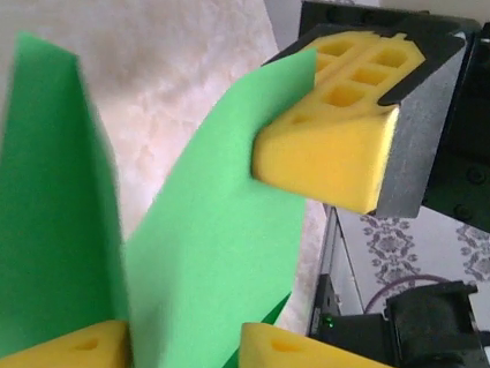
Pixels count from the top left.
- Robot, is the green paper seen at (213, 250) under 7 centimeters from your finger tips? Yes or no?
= yes
